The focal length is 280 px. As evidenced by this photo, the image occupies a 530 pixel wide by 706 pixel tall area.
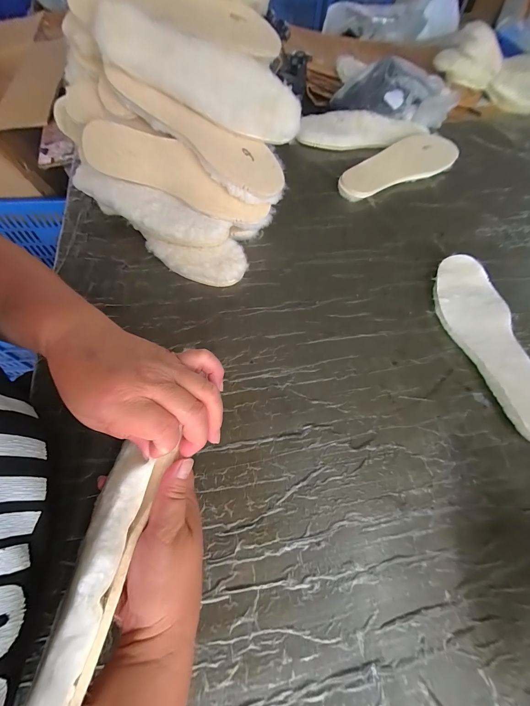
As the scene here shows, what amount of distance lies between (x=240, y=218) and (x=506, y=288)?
427 mm

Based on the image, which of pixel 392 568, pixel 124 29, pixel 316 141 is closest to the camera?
pixel 392 568

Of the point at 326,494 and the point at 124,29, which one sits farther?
the point at 124,29

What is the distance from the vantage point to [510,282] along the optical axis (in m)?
0.45

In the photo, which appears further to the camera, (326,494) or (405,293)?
(405,293)

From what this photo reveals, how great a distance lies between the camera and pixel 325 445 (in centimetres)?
32.8

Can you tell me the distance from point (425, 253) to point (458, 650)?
48.9 cm

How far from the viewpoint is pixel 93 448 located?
0.31 meters

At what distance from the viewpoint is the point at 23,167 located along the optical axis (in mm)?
731

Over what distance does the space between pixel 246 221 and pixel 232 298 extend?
0.12 metres

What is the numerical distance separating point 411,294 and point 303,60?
21.25 inches

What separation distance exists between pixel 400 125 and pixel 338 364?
1.899ft

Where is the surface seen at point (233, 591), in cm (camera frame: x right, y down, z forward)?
(-2.9, 22.1, 26.1)

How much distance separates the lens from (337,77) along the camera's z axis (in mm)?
647

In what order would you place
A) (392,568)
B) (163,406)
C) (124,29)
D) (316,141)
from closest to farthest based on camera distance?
(163,406), (392,568), (124,29), (316,141)

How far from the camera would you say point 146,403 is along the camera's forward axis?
7.55 inches

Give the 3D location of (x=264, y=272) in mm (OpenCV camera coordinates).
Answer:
(-1, -126, 442)

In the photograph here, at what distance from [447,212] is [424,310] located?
236 mm

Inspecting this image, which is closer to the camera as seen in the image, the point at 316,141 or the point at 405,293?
the point at 405,293

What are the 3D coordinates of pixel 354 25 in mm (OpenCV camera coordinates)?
(316, -1156, 998)

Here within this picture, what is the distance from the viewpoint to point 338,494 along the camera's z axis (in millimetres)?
304

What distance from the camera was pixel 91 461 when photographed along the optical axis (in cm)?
30.2

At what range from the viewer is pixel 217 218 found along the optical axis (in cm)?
41.3
